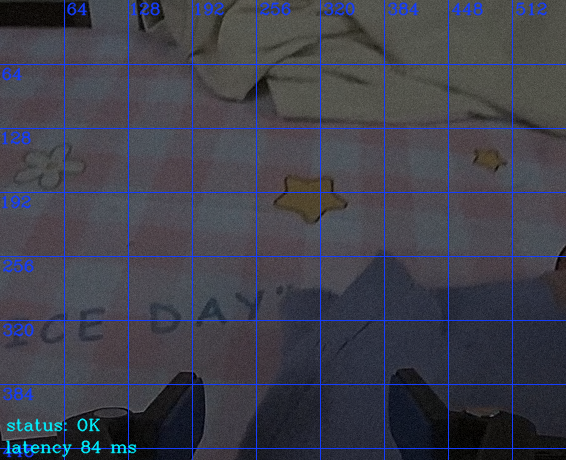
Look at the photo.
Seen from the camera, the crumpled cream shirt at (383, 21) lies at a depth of thirty-six centimetres.
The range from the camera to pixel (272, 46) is thirty-five centimetres.
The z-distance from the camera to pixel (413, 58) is thirty-six centimetres.
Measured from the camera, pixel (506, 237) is twenty-nine centimetres away.
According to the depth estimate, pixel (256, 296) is twenty-six centimetres from the camera.
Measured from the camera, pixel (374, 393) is twenty centimetres away.
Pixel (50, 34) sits forty-two centimetres from the camera.
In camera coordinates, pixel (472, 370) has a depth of twenty-one centimetres.
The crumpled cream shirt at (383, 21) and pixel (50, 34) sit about twenty-four centimetres from each other.
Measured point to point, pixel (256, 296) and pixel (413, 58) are nineteen centimetres apart.
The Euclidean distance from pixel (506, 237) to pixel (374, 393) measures thirteen centimetres.
